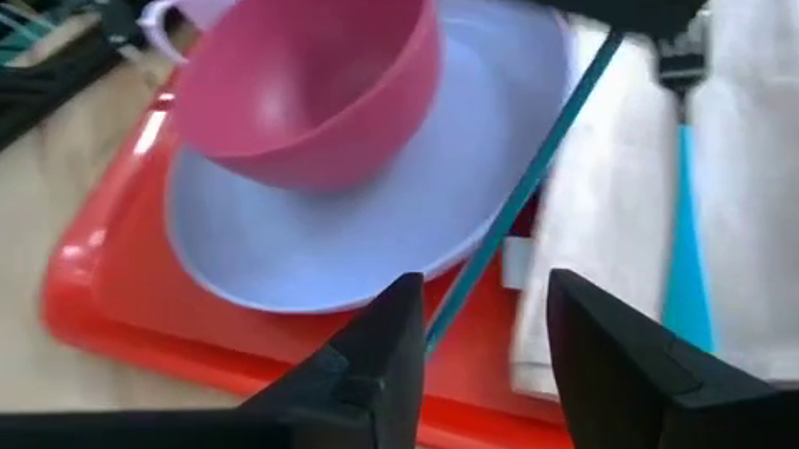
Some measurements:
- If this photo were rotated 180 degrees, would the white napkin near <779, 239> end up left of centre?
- Yes
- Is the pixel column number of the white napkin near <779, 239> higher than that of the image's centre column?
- Yes
